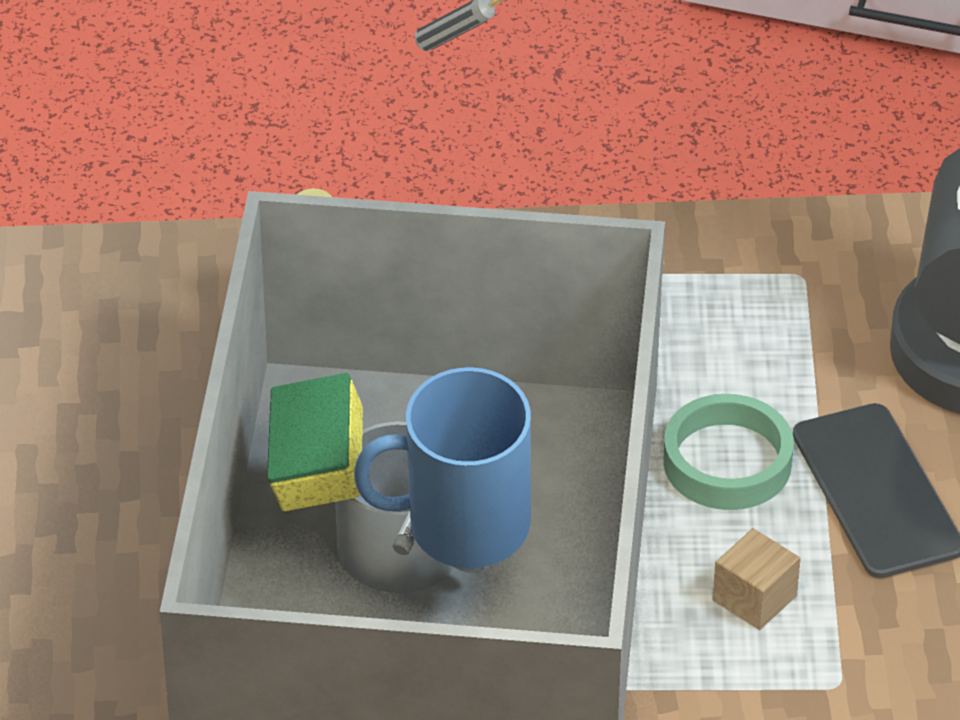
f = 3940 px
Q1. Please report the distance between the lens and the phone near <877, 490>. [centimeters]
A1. 285

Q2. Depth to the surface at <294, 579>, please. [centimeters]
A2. 279

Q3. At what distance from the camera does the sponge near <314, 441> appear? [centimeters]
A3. 273

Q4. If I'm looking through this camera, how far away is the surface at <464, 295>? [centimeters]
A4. 287

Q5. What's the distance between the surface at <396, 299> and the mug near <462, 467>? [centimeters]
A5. 31

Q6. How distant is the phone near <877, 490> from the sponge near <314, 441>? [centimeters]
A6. 42

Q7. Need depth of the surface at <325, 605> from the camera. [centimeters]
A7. 278

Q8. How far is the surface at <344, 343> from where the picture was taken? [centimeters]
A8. 292

